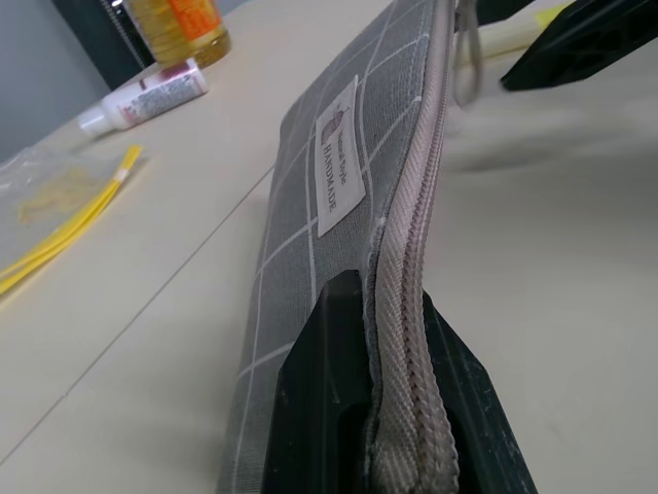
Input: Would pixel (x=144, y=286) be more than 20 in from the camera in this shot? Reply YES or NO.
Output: NO
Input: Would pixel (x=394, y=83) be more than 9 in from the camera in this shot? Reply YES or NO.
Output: NO
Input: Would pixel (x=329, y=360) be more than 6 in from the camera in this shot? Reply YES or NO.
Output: NO
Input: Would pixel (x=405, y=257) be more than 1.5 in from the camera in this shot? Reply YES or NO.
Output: YES
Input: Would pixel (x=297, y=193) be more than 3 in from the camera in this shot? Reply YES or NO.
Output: YES
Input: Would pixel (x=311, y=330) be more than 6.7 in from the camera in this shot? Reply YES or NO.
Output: NO
